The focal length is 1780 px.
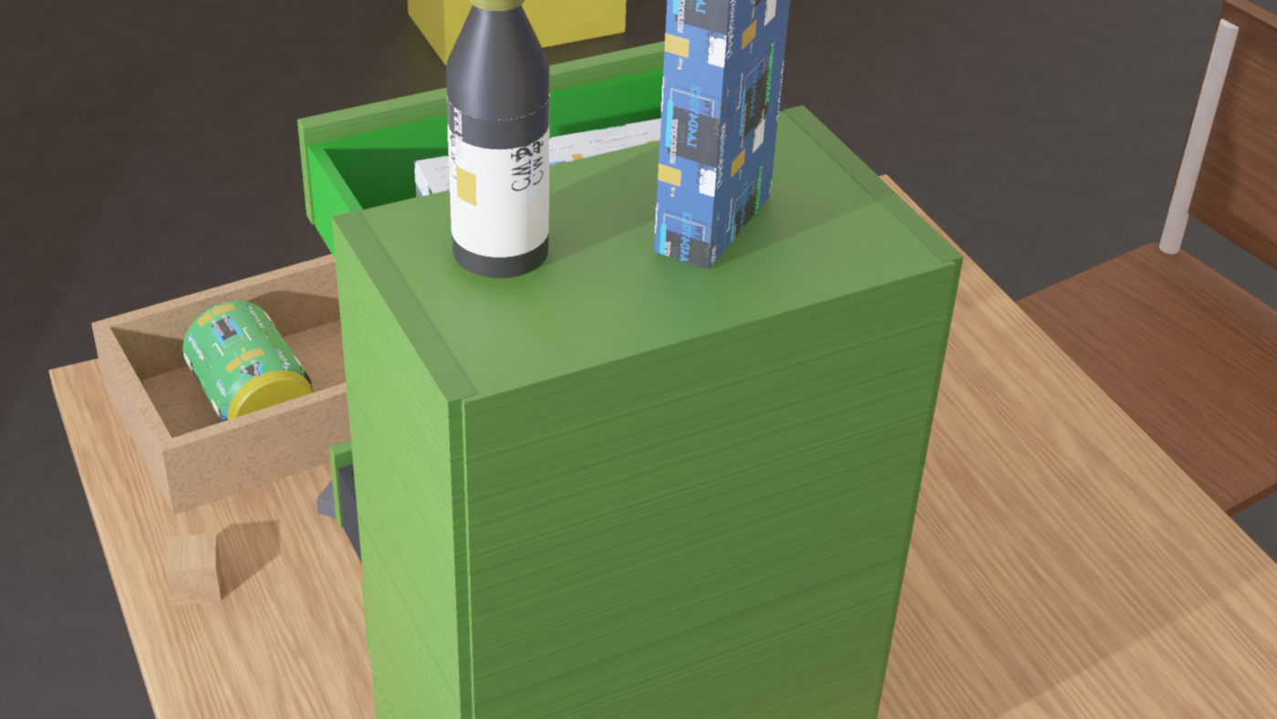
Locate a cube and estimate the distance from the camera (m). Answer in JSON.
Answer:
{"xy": [193, 568], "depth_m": 1.452}

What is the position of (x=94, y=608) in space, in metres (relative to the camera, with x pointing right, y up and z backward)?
(-0.781, -0.357, -2.550)

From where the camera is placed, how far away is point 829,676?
123.7 centimetres

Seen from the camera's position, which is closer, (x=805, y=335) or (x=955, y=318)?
(x=805, y=335)

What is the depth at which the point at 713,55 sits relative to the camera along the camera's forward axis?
0.938 meters

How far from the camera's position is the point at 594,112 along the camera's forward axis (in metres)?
1.250

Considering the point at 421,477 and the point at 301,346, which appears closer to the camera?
the point at 421,477

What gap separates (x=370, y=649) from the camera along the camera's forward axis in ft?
4.218

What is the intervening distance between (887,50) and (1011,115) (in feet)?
1.132

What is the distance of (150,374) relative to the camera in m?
1.692

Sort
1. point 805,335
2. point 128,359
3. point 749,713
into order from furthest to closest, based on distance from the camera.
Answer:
point 128,359, point 749,713, point 805,335

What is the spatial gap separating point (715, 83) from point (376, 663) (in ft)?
1.792

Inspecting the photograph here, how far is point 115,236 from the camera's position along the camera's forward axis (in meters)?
3.255

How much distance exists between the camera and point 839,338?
103.0 centimetres

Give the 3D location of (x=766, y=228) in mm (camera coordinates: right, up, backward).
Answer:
(76, 78, -1058)

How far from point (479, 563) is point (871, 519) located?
0.282m

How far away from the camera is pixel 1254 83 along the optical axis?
2.318 metres

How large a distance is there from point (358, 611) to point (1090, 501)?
0.663 metres
